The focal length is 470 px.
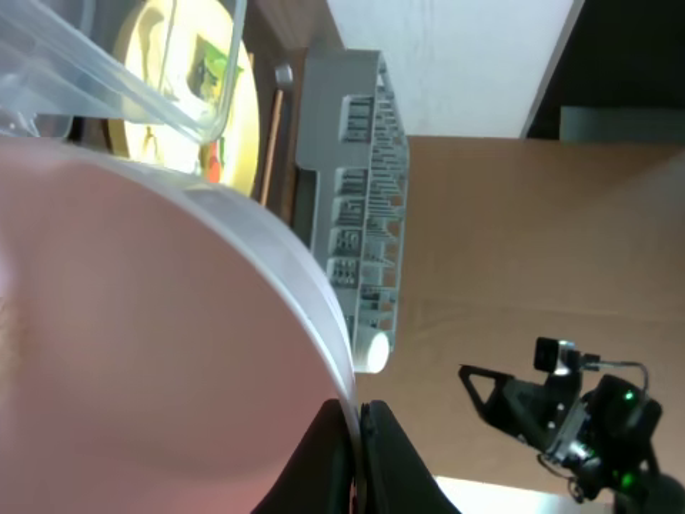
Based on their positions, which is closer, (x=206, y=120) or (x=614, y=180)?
(x=206, y=120)

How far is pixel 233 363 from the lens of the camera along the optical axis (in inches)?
5.25

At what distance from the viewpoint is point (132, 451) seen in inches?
5.51

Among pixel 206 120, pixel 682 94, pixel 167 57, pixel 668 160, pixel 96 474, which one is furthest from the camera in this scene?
pixel 668 160

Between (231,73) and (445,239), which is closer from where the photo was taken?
(231,73)

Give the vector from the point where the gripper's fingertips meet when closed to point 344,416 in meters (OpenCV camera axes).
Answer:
(0.000, -0.005, -0.012)

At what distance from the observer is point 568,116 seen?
1076 millimetres

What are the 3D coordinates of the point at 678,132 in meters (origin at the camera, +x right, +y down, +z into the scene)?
(0.758, -0.282, 1.022)

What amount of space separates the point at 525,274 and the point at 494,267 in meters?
0.072

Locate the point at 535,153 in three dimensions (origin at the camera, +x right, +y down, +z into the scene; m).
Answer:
(0.459, -0.246, 1.090)

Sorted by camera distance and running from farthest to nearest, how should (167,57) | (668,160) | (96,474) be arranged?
(668,160), (167,57), (96,474)

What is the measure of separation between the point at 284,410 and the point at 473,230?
3.400 feet

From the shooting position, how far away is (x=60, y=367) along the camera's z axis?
13.7 cm

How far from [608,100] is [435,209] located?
43.0cm

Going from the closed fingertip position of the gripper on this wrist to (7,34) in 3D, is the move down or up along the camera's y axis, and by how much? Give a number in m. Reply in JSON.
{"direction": "up", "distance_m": 0.099}

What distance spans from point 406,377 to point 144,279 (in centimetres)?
103.6

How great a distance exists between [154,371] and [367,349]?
47.5 cm

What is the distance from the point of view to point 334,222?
598 millimetres

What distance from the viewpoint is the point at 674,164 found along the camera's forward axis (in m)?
1.019

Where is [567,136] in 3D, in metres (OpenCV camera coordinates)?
(0.523, -0.280, 1.064)

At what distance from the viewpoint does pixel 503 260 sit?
1.085 metres

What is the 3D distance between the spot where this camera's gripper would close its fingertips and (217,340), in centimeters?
5.5

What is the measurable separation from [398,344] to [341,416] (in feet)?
3.483

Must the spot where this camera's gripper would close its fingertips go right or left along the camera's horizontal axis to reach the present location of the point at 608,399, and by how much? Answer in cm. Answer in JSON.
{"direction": "right", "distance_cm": 30.9}

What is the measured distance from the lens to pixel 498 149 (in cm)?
111.1

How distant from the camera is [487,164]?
1114 mm
